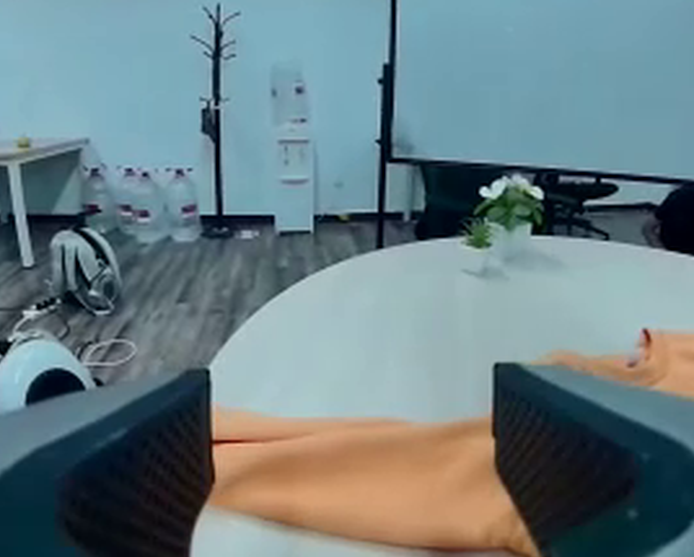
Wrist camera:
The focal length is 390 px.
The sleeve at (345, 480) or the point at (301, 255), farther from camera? The point at (301, 255)
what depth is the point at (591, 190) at 274cm
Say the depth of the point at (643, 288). 56cm
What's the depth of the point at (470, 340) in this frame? 46cm
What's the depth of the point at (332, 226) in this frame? 316cm
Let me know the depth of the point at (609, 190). 267cm
